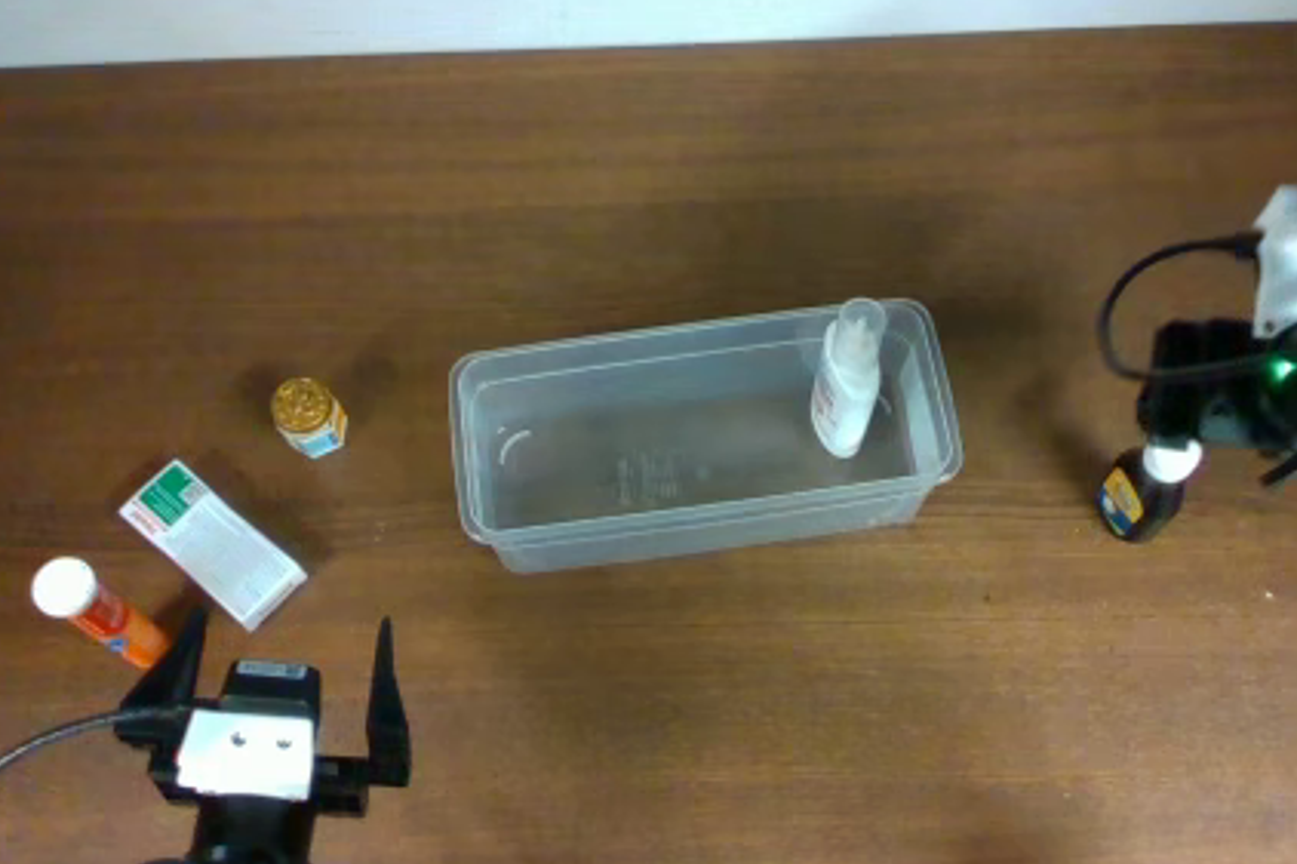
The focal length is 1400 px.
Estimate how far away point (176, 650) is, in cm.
72.5
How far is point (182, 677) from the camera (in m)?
0.75
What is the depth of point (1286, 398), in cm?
68.5
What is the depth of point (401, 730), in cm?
70.7
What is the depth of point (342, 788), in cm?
69.6
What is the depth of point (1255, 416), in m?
0.72
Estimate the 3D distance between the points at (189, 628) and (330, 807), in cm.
12.0
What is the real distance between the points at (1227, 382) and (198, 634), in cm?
55.6
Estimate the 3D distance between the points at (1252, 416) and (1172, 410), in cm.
4.1
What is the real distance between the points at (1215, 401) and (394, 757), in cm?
45.7
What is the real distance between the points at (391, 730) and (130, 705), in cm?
12.8
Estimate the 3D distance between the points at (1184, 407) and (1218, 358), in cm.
3.2
